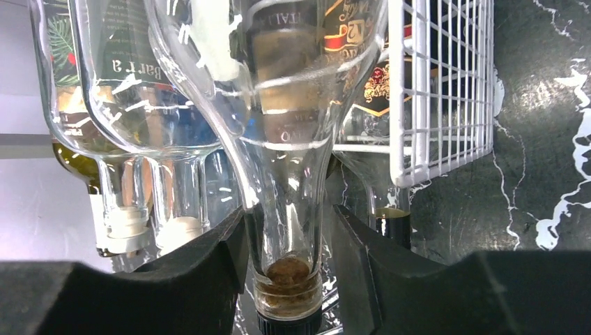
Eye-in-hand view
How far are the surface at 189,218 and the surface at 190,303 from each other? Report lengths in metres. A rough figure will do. around 0.13 m
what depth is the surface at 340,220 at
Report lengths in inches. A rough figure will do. around 5 in
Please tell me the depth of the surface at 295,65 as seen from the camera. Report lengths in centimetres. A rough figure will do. around 10 cm
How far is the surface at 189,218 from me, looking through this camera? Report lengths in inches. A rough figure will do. around 7 in
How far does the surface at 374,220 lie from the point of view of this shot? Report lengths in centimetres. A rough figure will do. around 21 cm
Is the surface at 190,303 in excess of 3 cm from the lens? yes
